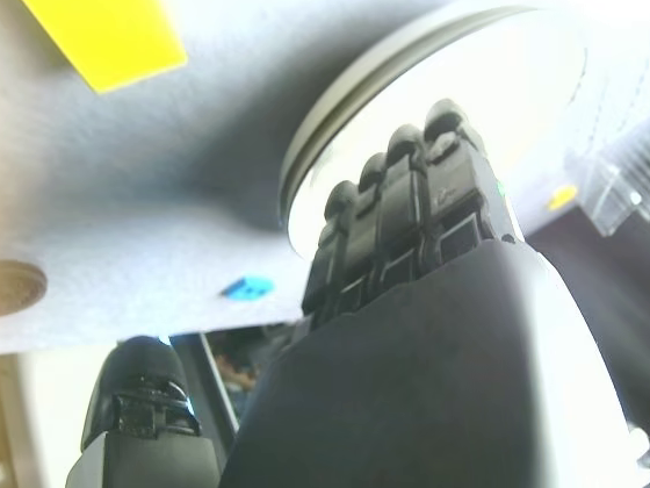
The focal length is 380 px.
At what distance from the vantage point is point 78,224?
0.182m

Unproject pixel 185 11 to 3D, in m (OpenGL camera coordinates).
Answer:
(-0.044, 0.073, -0.123)

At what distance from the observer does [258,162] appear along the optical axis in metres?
0.202

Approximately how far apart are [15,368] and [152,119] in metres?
0.556

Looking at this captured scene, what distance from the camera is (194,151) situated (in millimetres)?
176

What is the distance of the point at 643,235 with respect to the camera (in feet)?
2.576

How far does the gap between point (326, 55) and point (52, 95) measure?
10.1cm

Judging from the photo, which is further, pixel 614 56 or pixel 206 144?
pixel 614 56

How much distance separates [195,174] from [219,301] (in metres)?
0.182

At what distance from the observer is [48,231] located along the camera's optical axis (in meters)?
0.178

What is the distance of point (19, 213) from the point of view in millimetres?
161

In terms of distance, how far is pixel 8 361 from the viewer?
1.749 ft

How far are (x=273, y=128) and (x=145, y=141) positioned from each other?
57 millimetres

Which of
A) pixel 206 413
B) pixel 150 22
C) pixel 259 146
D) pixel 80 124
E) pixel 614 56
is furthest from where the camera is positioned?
pixel 206 413

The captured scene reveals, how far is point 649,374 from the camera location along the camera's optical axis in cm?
76.6

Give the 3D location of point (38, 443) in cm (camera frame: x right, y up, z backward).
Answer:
(-36.3, -25.3, -48.7)

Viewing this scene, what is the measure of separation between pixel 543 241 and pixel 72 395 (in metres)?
0.988

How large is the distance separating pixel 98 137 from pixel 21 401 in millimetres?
541

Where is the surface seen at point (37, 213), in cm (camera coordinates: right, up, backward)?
(-12.1, 1.3, -16.5)

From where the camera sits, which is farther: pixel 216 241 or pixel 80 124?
pixel 216 241

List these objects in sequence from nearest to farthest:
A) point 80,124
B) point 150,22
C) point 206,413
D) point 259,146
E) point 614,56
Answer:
1. point 150,22
2. point 80,124
3. point 259,146
4. point 614,56
5. point 206,413

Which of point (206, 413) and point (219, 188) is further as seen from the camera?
point (206, 413)

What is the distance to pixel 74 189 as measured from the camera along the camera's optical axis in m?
0.164
